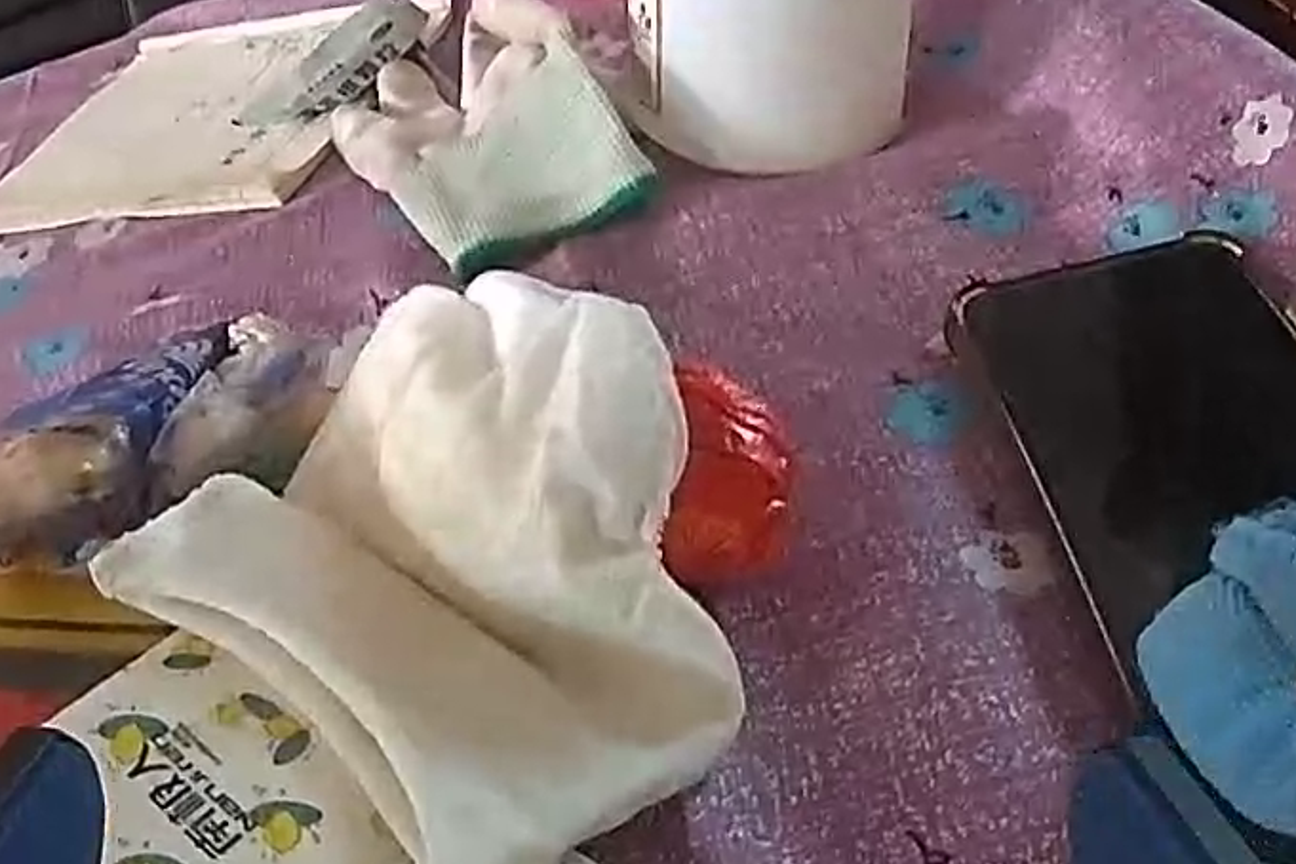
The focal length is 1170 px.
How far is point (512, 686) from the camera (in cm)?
17.8
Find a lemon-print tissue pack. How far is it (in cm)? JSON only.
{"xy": [250, 861], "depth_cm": 14.8}
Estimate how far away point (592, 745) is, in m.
0.174
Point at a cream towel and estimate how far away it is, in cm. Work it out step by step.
Location: (463, 602)
Endpoints: (322, 730), (684, 426)
Span in pixels = √((684 - 322)² + (730 - 426)²) = 473 px
Real span ≈ 7.3 cm
Distance from the camera = focal length · real span / span in pixels = 1170 · 7.3 / 473 = 18.1 cm
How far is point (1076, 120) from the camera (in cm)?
30.6
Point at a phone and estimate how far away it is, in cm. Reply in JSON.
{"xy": [1159, 396], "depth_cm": 22.1}
